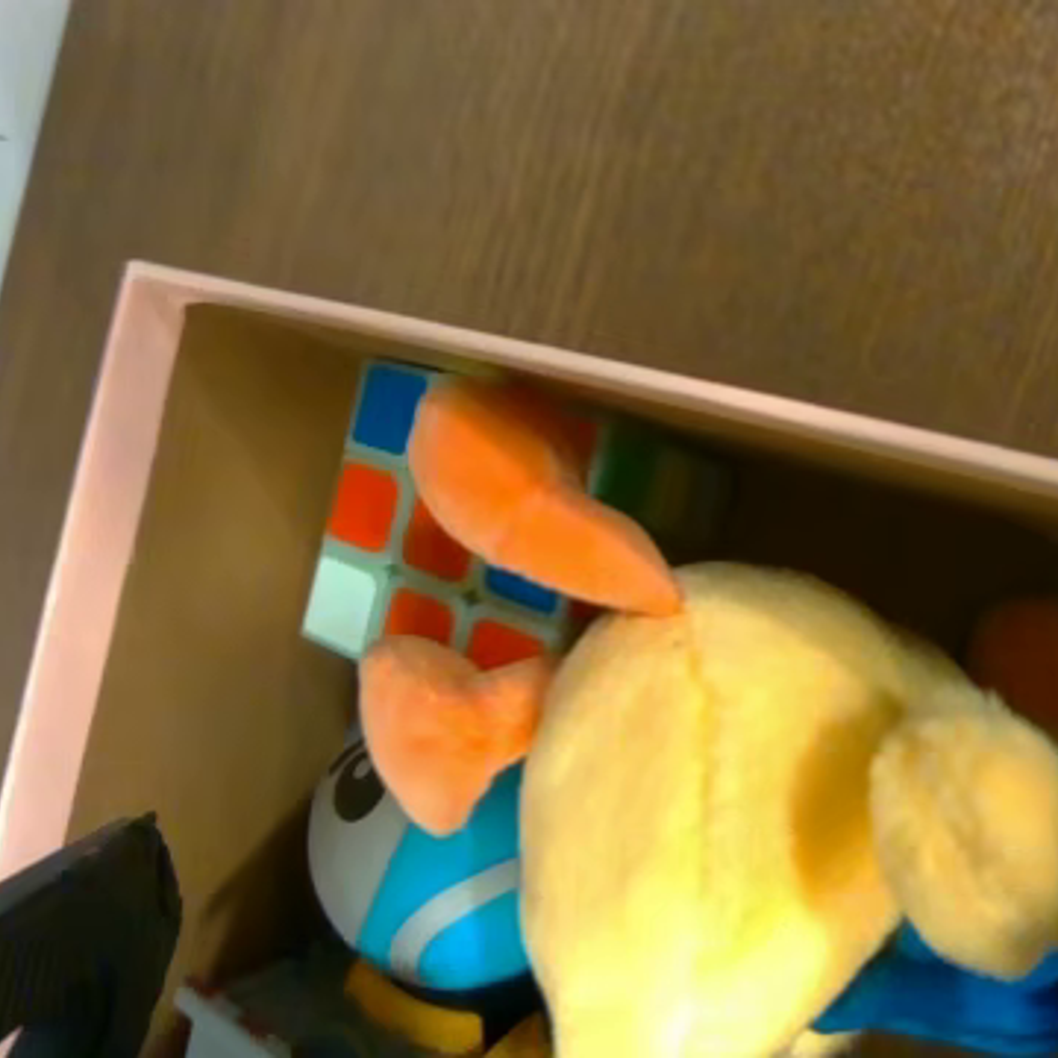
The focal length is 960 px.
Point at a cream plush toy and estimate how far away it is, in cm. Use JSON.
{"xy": [792, 794], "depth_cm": 11.2}
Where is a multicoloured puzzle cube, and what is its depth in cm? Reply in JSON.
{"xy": [401, 586], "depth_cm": 17.9}
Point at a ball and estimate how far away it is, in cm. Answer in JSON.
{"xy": [421, 894], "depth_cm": 16.7}
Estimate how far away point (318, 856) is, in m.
0.182
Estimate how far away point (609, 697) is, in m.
0.123
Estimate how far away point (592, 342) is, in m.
0.229
